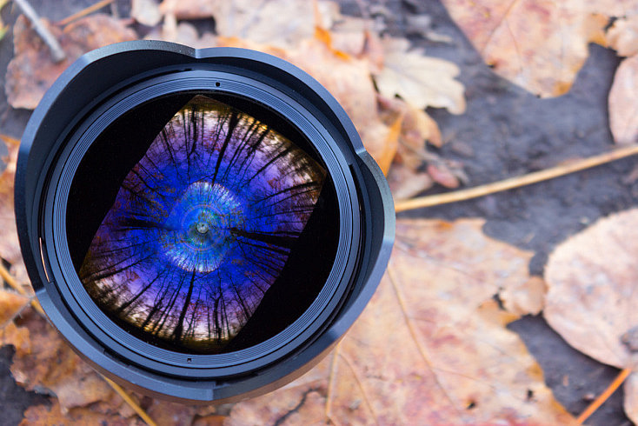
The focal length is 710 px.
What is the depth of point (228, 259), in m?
0.176
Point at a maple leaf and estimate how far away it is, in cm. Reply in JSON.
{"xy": [39, 59], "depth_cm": 21.8}
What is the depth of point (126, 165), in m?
0.174
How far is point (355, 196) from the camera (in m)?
0.178
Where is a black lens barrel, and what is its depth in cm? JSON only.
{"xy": [226, 80], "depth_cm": 17.9}
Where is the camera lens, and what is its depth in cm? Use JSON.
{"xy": [198, 219], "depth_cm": 17.6}
